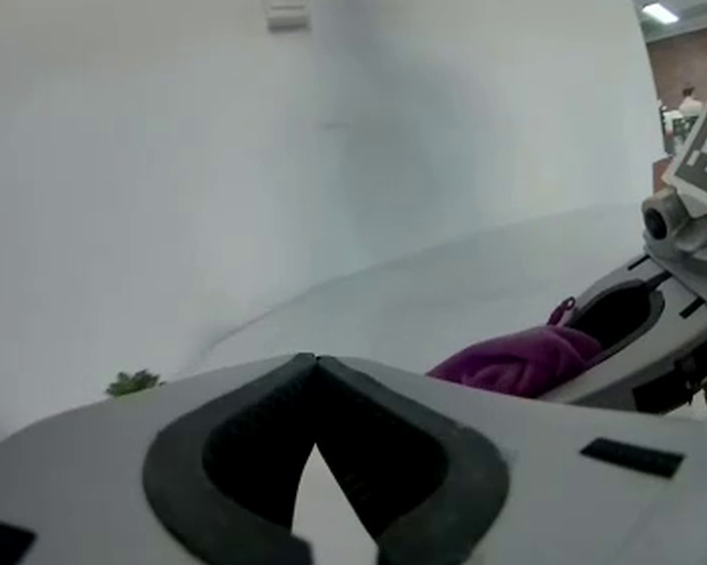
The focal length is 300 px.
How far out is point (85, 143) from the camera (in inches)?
15.14

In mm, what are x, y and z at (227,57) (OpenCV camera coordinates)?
(-233, -418, 429)

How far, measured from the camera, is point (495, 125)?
700 mm

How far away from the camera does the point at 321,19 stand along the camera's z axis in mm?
464

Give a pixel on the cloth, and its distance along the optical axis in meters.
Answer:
(517, 355), 0.151 meters

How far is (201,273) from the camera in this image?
547 mm

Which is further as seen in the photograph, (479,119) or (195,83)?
(479,119)

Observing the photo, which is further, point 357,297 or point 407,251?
point 407,251

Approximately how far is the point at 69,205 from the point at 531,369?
696 millimetres

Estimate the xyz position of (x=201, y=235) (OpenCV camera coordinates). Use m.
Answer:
(-0.289, -0.081, 0.524)

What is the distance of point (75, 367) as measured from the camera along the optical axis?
50.8cm

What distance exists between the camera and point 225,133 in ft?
1.570

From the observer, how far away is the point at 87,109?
0.363 meters

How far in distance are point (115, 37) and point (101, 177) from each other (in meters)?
0.281

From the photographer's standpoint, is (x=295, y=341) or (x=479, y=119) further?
(x=479, y=119)

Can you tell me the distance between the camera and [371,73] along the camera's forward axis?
0.540m

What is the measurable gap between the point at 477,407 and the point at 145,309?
2.071 feet

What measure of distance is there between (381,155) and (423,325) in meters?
0.366
